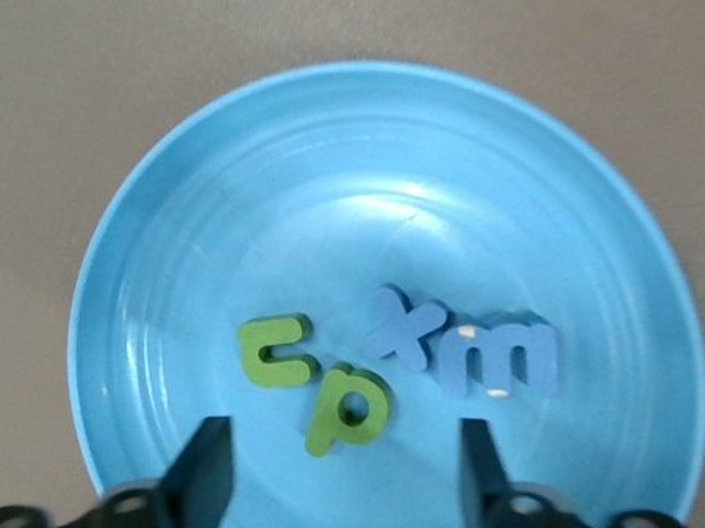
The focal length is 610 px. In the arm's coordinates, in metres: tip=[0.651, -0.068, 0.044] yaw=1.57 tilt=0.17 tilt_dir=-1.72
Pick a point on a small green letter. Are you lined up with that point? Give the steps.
Small green letter: pixel (333, 424)
Where the gripper would land: (369, 420)
Gap right in the image ≈ -0.012 m
Gap up in the image ≈ -0.002 m
Image right, in the arm's axes = (cos(yaw), sin(yaw)) = (cos(1.57), sin(1.57)) = (0.001, 1.000)
Image up, in the arm's axes = (-sin(yaw), cos(yaw)) = (-1.000, 0.001)
Move = gap right * image right + gap up * image up = -0.012 * (0.001, 1.000) + (-0.002) * (-1.000, 0.001) = (0.002, -0.012) m
New position = tip + move = (0.651, -0.068) + (0.002, -0.012) = (0.653, -0.080) m
Length of the move = sqrt(0.002^2 + (-0.012)^2) = 0.012 m
Lined up (within 0.02 m)? 0.012 < 0.02, so yes
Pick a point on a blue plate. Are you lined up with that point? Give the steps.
Blue plate: pixel (330, 181)
Where the gripper would land: (369, 420)
Gap right in the image ≈ -0.011 m
Gap up in the image ≈ 0.079 m
Image right, in the arm's axes = (cos(yaw), sin(yaw)) = (cos(1.57), sin(1.57)) = (0.001, 1.000)
Image up, in the arm's axes = (-sin(yaw), cos(yaw)) = (-1.000, 0.001)
Move = gap right * image right + gap up * image up = -0.011 * (0.001, 1.000) + 0.079 * (-1.000, 0.001) = (-0.079, -0.011) m
New position = tip + move = (0.651, -0.068) + (-0.079, -0.011) = (0.572, -0.079) m
Length of the move = sqrt((-0.079)^2 + (-0.011)^2) = 0.080 m
Lined up (within 0.02 m)? 0.080 >= 0.02, so no
